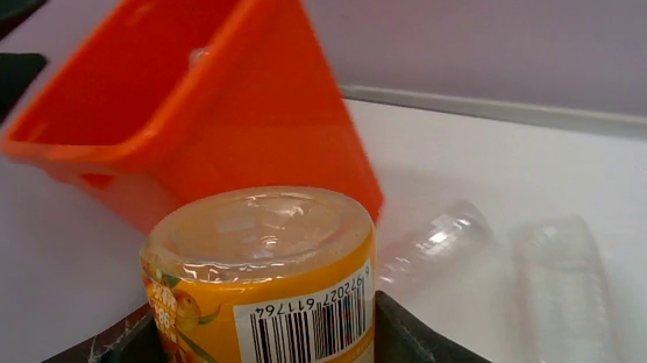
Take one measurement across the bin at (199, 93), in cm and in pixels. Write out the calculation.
Physical size ~ 35.2 cm
Edge pixels: (30, 105), (337, 86)
Size in the image = sqrt((337 - 30)**2 + (105 - 86)**2) = 308 px
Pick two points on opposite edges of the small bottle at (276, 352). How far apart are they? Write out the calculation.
Physical size ~ 5.2 cm
Edge pixels: (166, 352), (372, 352)
Size in the image = 372 - 166 = 206 px
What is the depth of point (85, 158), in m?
0.37
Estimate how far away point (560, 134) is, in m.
0.63
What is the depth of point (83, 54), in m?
0.56
